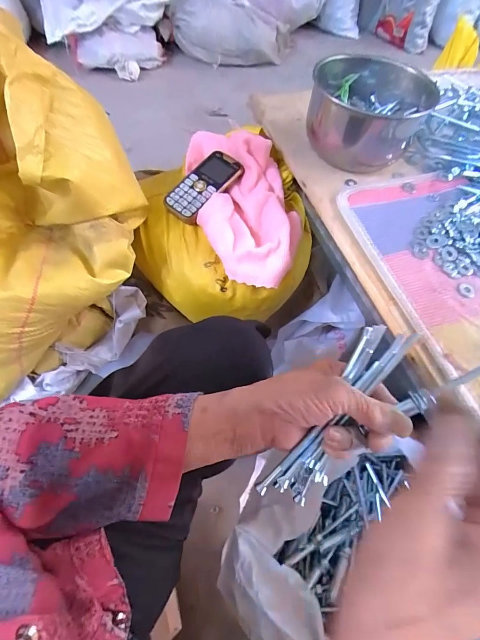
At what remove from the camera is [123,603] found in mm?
292

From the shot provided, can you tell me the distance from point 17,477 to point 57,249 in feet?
0.972

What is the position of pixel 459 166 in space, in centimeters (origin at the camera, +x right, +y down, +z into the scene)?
(32.8, -23.0, 49.1)

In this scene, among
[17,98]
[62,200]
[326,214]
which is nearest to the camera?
[17,98]

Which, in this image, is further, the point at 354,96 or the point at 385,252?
the point at 354,96

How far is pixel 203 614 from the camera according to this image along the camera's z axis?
61.7 cm

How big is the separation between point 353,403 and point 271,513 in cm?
21.7

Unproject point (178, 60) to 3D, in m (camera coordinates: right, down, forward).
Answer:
(-0.289, -1.219, 1.545)

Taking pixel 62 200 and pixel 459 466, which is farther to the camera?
pixel 62 200

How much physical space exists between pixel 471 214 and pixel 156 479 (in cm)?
49.1

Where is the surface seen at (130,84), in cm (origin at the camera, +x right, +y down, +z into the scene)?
(-46.2, -99.1, 138.0)

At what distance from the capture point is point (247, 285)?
46.3 centimetres

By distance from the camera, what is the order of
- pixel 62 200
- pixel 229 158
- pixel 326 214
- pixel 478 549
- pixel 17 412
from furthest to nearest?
1. pixel 229 158
2. pixel 326 214
3. pixel 62 200
4. pixel 17 412
5. pixel 478 549

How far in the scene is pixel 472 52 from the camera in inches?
43.75

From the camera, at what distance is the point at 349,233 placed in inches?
16.30

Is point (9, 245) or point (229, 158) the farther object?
point (229, 158)

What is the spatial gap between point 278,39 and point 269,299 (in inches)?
82.75

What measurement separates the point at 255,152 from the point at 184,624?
0.835 meters

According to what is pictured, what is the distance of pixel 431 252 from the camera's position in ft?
1.322

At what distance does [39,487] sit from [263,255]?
0.344m

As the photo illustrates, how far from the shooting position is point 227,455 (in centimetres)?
28.0

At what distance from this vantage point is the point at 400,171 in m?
0.493

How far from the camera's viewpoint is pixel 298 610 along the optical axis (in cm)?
35.0
